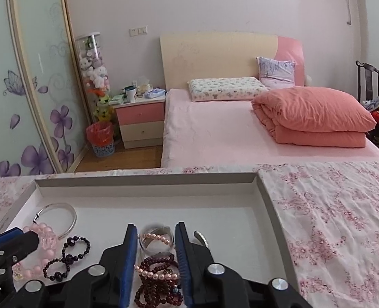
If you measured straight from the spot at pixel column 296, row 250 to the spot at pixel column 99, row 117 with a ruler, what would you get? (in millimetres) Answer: approx. 2074 mm
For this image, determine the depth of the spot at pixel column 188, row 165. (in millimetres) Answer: approx. 894 mm
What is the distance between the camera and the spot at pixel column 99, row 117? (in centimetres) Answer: approx. 194.2 cm
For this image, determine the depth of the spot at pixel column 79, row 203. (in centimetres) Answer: approx. 25.6 cm
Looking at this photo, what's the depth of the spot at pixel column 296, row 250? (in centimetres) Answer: approx. 18.5 cm
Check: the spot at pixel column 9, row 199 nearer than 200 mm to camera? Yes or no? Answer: no
